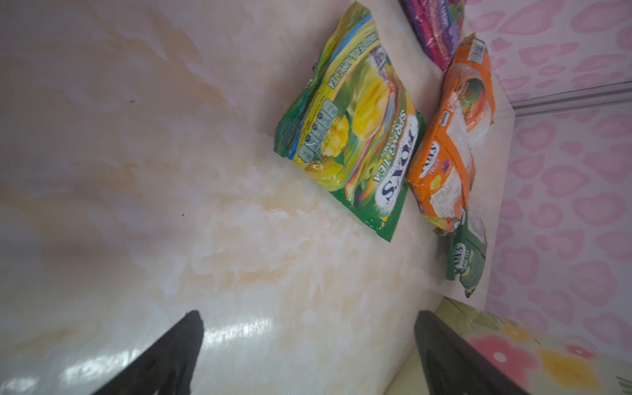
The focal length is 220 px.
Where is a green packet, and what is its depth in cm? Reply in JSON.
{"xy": [468, 242], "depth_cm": 32.4}
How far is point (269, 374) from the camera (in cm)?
17.4
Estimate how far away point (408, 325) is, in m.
0.314
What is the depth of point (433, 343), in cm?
8.3
